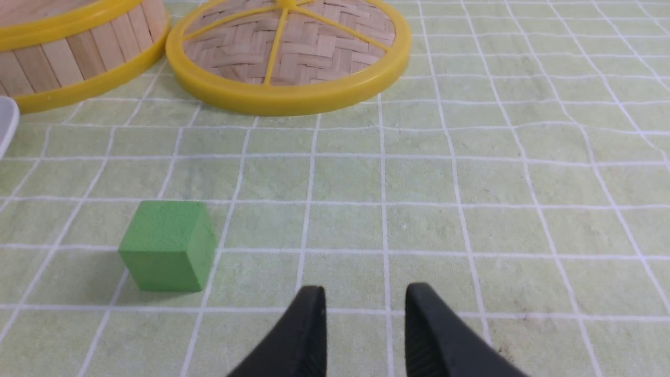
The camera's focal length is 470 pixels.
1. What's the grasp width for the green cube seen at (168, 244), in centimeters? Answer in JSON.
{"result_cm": 5.0}
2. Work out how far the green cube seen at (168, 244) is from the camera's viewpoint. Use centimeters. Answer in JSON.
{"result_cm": 23.2}
